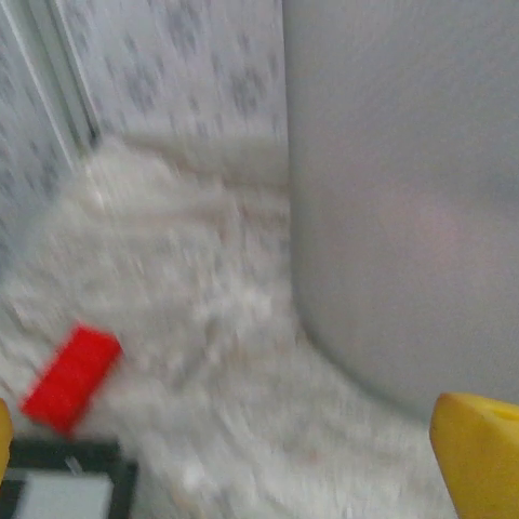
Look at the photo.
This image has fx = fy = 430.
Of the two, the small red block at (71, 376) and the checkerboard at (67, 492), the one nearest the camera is the checkerboard.
